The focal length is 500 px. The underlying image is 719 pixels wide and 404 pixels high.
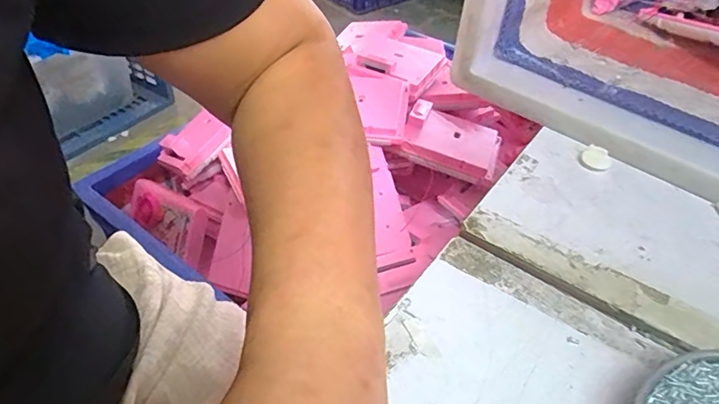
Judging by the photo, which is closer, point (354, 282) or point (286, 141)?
point (354, 282)

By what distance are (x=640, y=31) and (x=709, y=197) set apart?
28.4 centimetres

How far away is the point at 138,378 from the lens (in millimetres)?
311

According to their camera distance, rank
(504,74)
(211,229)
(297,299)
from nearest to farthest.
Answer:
1. (297,299)
2. (504,74)
3. (211,229)

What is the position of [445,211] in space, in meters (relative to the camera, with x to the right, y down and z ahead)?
(0.125, 0.014, 0.724)

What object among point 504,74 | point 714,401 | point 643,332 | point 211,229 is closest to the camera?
point 714,401

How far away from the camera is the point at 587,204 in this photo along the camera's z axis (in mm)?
377

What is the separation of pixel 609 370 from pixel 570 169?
17.5 cm

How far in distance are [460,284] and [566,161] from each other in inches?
6.46

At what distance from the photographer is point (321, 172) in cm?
24.6

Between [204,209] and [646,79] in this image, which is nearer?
[646,79]

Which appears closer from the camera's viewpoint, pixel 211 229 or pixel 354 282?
pixel 354 282

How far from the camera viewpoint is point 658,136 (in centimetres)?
41.2

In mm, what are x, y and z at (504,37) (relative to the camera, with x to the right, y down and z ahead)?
(141, -160, 488)

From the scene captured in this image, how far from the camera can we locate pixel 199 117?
81.2 centimetres

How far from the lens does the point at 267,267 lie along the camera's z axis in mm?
202

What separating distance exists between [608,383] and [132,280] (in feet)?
1.09

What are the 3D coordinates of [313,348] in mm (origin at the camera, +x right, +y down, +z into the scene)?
(-16, 52, 178)

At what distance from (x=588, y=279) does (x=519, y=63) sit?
0.25 meters

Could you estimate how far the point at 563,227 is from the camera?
14.01 inches

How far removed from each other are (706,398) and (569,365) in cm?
6.4

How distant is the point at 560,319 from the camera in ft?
1.01

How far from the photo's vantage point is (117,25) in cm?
24.0
